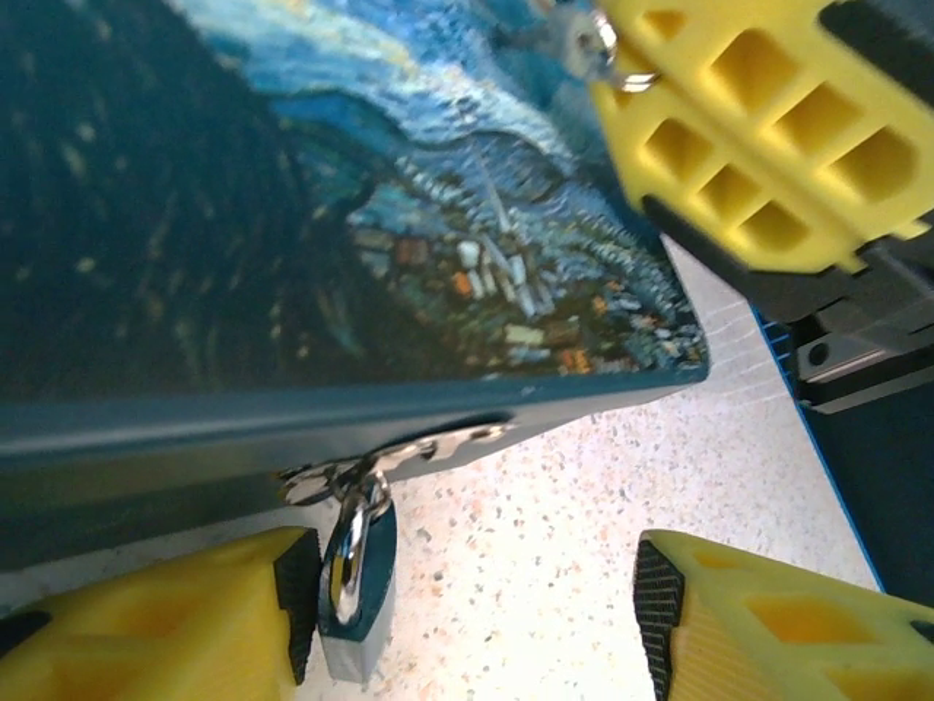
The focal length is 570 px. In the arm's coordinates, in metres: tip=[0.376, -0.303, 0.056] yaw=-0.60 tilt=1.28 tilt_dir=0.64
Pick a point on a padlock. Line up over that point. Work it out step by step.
Padlock: at (358, 576)
Spot straight below the gripper: (322, 604)
Error right in the picture ≈ -0.016 m (measured parallel to the ground, though from here the point appears right of the landing spot)
Error up in the picture ≈ -0.005 m (measured parallel to the ground, though from here the point appears above the landing spot)
Picture right, in the arm's axes = (cos(yaw), sin(yaw)) = (cos(-0.60), sin(-0.60)) = (0.825, -0.565)
Picture up, in the arm's axes = (-sin(yaw), cos(yaw)) = (0.565, 0.825)
Move = error right × picture right + error up × picture up = -0.016 × (0.825, -0.565) + (-0.005) × (0.565, 0.825) = (-0.016, 0.005) m
Goal = tip + move = (0.376, -0.303) + (-0.016, 0.005) = (0.360, -0.298) m
Length of the move = √((-0.016)² + 0.005²) = 0.017 m
Lined up before the move (within 0.02 m)? 0.017 < 0.02, so yes
